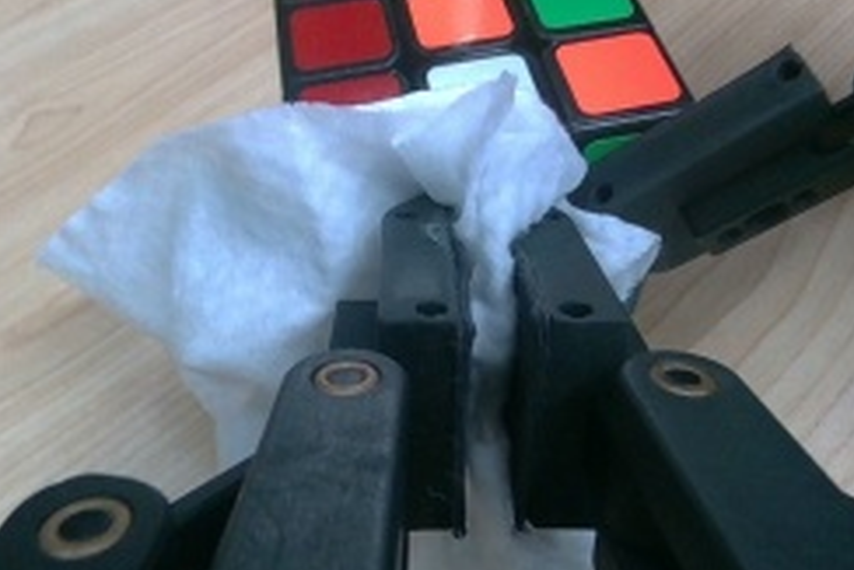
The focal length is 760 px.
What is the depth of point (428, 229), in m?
0.080
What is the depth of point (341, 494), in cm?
5.0
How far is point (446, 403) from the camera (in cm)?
6.7
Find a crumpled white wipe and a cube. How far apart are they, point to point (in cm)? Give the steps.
Crumpled white wipe: at (271, 225), depth ≈ 8.7 cm
Cube: at (463, 8), depth ≈ 11.3 cm
Offset in the image plane ≈ 4.1 cm
Depth offset = 11.3 − 8.7 = 2.6 cm
Distance = √(offset in the image plane² + depth offset²) = √(4.1² + 2.6²) = 4.9 cm
